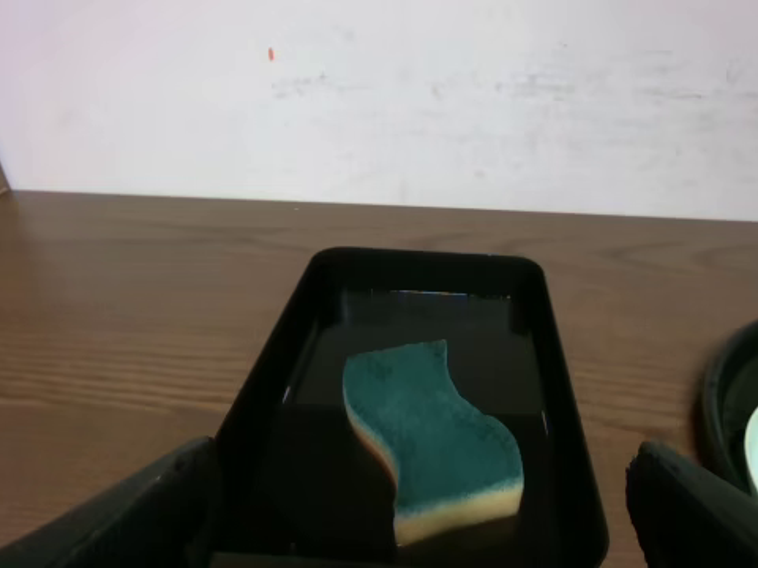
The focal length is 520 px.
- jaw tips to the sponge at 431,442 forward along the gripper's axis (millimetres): 136
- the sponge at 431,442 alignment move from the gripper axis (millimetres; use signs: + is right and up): [3, -122]
